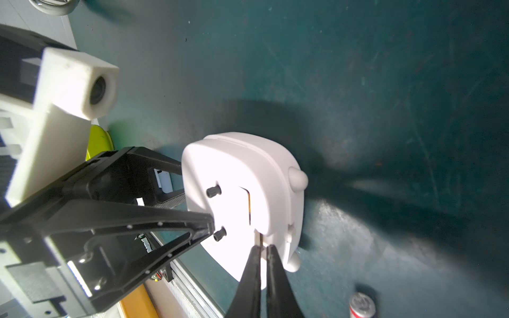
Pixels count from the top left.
* **offset from gripper axis to the cover located at 234,212:** Left: 1.6 centimetres, then up: 0.7 centimetres.
* **gripper advance to level with the cover located at 234,212:** 2.5 centimetres.
